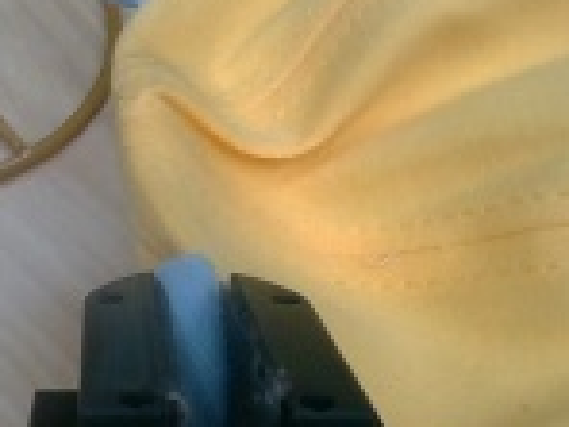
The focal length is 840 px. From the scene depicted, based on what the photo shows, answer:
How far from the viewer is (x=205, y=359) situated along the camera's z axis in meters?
0.103

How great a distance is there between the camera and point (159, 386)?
3.14 inches

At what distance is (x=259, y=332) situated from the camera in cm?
9.3

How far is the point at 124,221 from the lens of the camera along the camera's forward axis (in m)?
0.269

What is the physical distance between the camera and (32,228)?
10.05 inches

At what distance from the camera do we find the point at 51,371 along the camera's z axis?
0.232 m

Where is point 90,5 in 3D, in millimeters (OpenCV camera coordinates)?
(-73, -78, 316)

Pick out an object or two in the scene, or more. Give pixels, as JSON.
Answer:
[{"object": "cap", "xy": [544, 155]}]

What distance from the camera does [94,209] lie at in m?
0.267

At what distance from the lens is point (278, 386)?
0.269 ft

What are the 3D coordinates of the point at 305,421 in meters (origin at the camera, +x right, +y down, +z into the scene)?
(0.002, 0.019, 0.077)
